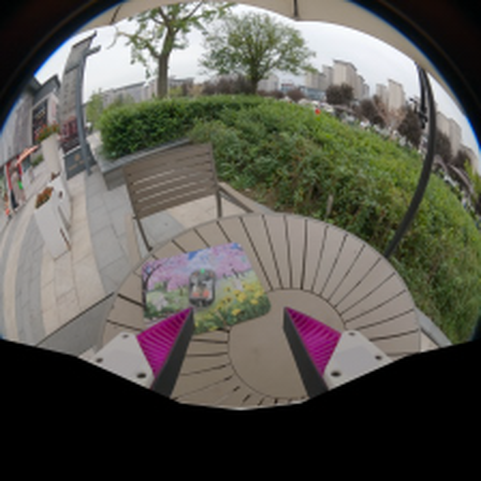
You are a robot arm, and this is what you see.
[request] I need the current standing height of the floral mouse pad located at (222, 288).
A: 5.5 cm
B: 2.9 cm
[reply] B
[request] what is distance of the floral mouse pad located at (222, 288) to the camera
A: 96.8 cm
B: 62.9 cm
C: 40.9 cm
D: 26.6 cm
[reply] C
